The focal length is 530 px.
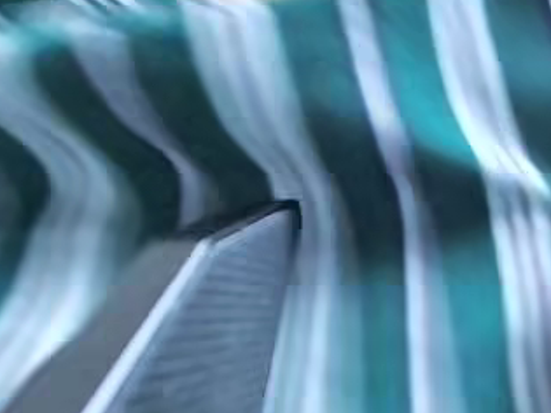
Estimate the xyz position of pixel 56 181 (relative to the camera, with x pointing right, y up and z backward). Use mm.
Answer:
(-42, 5, -117)

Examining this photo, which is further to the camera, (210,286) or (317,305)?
(317,305)

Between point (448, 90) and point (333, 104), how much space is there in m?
0.021

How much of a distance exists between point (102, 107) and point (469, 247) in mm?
71

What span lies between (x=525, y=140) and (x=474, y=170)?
1.1 cm

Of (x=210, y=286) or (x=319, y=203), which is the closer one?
(x=210, y=286)

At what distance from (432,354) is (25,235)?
3.35 inches

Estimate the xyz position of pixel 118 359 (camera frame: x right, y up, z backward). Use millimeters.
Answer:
(-15, -15, -60)

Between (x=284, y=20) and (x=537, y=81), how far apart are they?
0.045 metres

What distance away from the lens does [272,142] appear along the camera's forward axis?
0.321ft

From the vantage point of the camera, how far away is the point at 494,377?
83mm

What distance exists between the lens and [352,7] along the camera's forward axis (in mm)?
90

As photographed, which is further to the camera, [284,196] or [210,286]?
[284,196]

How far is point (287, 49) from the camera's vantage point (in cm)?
9.1

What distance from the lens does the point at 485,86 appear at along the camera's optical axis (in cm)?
8.9

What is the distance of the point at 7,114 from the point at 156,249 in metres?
0.054

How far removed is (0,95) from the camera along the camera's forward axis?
0.107 meters

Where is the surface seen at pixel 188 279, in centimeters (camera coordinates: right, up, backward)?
(-1.0, -0.8, -6.7)

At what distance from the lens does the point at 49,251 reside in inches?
4.69

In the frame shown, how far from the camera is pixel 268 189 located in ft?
0.336

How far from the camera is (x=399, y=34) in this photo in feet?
0.296
